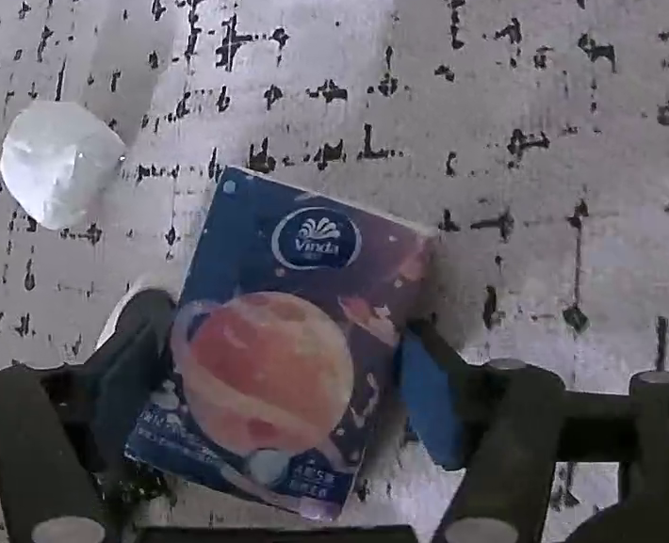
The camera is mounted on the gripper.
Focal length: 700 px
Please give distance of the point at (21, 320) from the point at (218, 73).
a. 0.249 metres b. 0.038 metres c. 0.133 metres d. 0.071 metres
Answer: c. 0.133 metres
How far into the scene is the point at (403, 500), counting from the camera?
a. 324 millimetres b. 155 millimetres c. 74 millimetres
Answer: b. 155 millimetres
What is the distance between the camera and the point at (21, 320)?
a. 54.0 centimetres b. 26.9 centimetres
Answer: b. 26.9 centimetres
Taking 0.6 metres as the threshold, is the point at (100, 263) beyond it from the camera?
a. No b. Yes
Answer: a. No
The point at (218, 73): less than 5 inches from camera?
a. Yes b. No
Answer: b. No
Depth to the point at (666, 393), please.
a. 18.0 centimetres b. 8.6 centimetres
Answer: b. 8.6 centimetres
